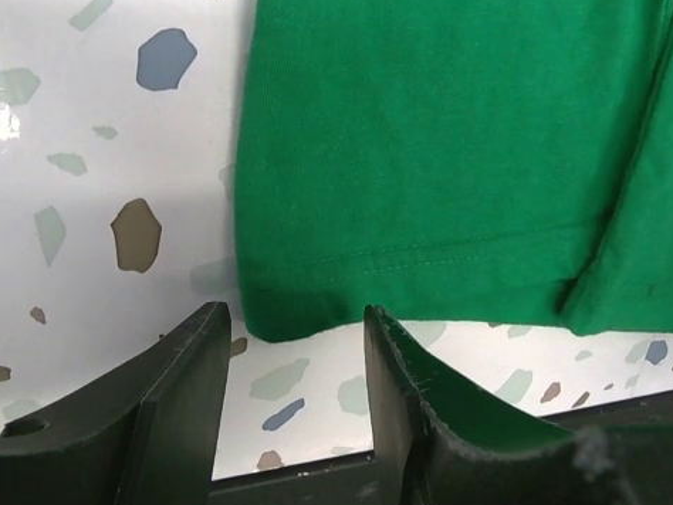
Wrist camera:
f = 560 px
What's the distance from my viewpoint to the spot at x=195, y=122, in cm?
Its depth is about 13.5 centimeters.
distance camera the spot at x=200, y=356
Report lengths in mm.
Approximately 110 millimeters.
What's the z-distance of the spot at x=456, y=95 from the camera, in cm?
It's 15.7 centimeters away.
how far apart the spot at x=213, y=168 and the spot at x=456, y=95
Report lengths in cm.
Just about 7.1 centimeters.
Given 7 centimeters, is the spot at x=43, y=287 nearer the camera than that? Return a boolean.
False
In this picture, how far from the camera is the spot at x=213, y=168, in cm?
The camera is 14.2 centimeters from the spot at x=213, y=168.
